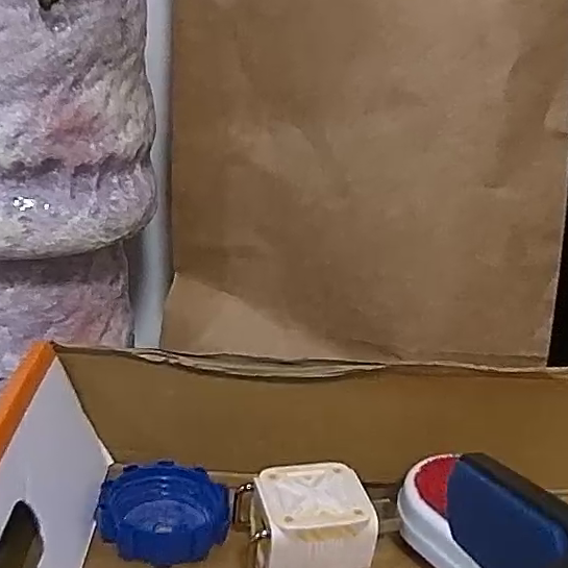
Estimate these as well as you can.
Query: Does a rightward nudge carry the blue lid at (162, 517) toward the centre or away from the centre of the image?
Result: toward the centre
Query: To push the blue lid off the nearer of the photo's left and right edges, which side of it do I poke, left or right?
Result: right
